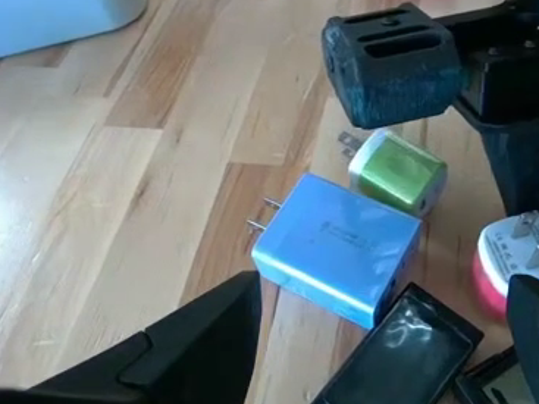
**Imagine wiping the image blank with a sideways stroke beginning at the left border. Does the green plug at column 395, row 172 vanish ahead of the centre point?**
no

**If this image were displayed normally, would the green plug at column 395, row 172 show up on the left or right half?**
right

